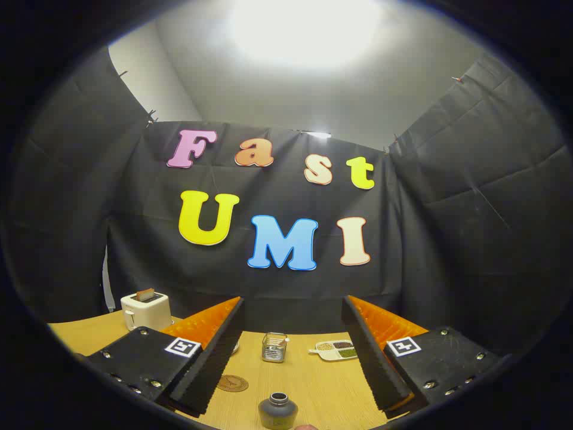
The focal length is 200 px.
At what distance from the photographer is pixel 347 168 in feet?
3.590

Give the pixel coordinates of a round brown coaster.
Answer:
(232, 383)

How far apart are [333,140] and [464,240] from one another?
1031mm

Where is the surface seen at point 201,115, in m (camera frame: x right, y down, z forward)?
(-1.406, -1.868, 2.588)

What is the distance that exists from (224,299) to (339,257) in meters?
0.587

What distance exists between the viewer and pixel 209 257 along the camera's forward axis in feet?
2.827

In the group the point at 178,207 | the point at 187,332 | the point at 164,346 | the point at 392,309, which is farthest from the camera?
the point at 178,207

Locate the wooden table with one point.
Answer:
[316,381]

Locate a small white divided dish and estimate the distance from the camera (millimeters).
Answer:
(335,350), 506 millimeters

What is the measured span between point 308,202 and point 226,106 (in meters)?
2.489

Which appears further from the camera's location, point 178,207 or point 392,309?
point 178,207

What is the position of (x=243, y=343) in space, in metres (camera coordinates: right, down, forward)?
(-0.169, 0.544, 0.568)

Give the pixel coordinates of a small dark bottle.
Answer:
[278, 410]

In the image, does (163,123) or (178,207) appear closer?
(178,207)

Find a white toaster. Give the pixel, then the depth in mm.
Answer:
(147, 309), 460 mm

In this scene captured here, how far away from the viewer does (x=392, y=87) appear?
155.9 centimetres

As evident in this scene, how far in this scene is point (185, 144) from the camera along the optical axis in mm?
1119

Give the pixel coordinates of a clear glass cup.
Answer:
(274,348)

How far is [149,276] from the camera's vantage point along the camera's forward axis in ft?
2.622

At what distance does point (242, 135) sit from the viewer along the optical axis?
3.845 ft

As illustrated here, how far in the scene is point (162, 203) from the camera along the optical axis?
3.094ft

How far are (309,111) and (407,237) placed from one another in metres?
2.269

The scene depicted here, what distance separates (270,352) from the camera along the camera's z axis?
44.6 centimetres
